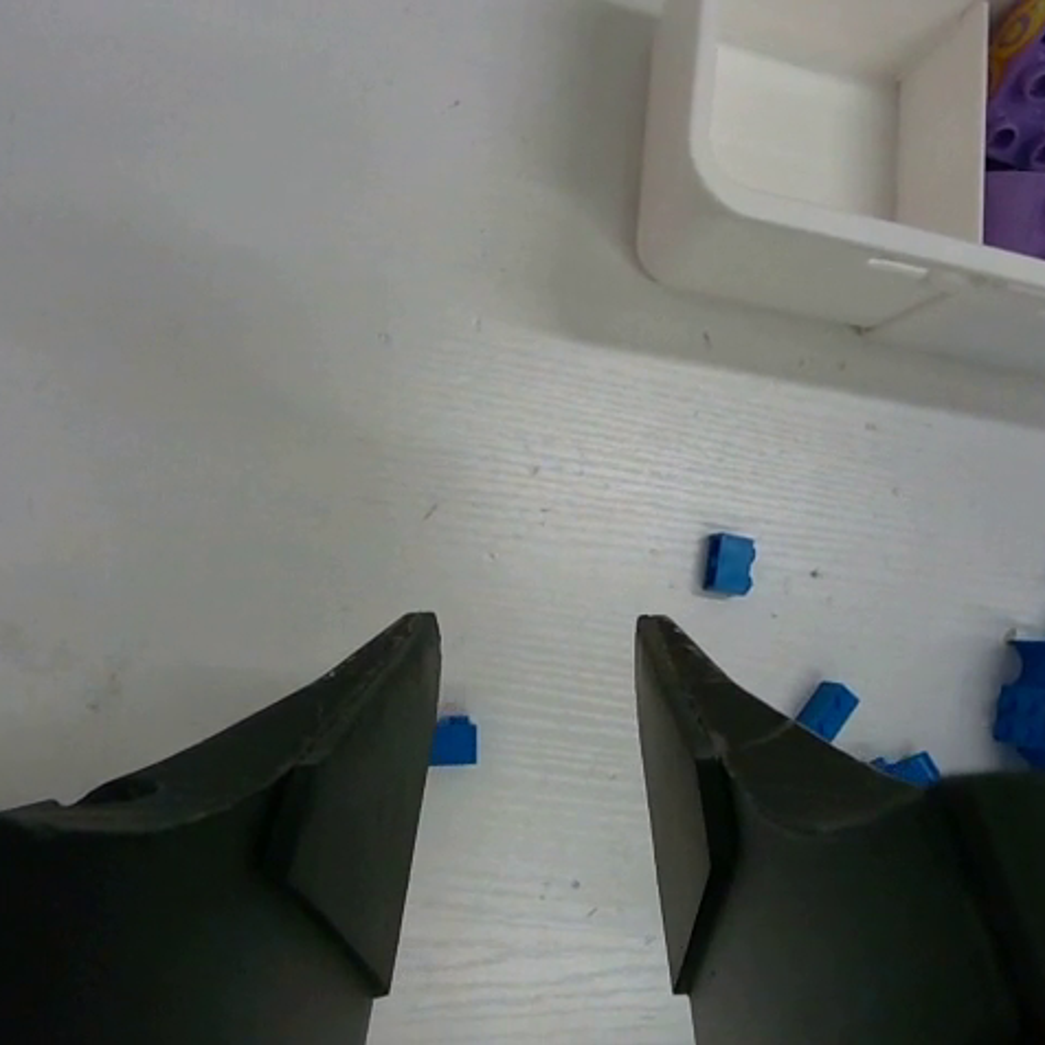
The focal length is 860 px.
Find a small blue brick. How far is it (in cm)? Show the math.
Position in the image: (732, 554)
Edge pixels: (726, 594), (731, 535)
Span in pixels = sqrt((731 - 726)**2 + (594 - 535)**2) = 59 px
Real span ~ 1.6 cm
Depth = focal length * real span / span in pixels = 860 * 1.6 / 59 = 23.3 cm
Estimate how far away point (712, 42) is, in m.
0.179
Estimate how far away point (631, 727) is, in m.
0.226
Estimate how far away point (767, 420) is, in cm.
24.5
